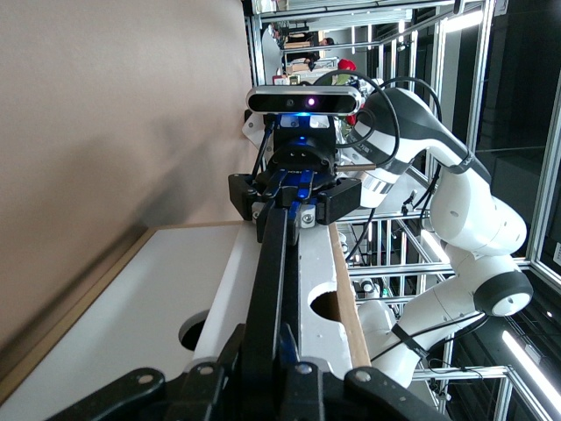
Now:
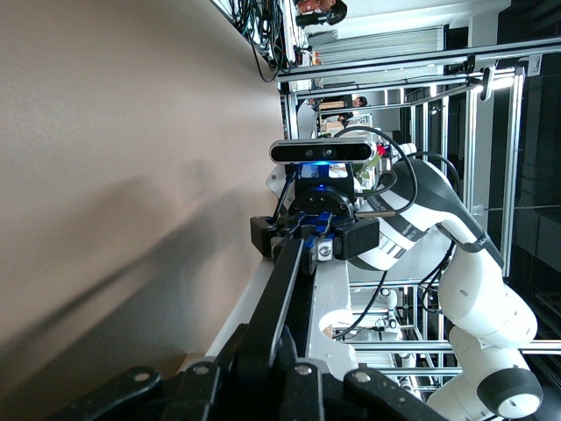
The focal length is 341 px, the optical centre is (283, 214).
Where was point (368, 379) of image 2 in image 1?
on the gripper
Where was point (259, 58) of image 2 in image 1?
out of view
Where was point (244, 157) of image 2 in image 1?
[204, 51]
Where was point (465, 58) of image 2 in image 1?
out of view
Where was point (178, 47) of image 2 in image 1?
out of view
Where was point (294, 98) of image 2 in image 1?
[258, 21]
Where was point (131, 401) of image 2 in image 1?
on the gripper
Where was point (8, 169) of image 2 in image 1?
out of view
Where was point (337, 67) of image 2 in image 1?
out of view
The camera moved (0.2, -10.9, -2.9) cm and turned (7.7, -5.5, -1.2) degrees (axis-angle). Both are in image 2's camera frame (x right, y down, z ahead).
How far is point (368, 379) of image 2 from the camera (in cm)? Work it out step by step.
In image 1: it moves with the camera, so can't triangulate
Depth ≈ 10.9 cm
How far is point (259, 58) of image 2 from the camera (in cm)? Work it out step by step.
In image 1: out of view, so can't triangulate
Depth ≈ 99.4 cm
